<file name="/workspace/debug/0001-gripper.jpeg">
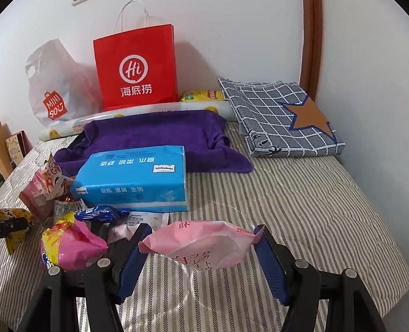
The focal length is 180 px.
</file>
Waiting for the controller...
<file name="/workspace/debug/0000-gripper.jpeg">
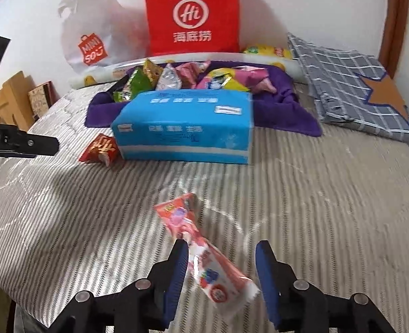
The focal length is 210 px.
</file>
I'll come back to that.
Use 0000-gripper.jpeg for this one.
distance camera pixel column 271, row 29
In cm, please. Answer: About 48.1 centimeters from the camera.
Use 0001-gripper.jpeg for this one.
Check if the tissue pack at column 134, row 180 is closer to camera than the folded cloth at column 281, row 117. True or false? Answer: True
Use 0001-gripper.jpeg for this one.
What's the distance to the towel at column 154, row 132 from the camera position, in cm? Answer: 42.2 centimeters.
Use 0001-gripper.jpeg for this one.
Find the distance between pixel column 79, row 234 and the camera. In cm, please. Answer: Somewhere near 13.9 centimeters.
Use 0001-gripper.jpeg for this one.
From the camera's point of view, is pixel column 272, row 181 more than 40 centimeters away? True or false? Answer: False
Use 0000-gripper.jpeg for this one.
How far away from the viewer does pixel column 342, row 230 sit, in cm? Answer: The depth is 16.3 centimeters.
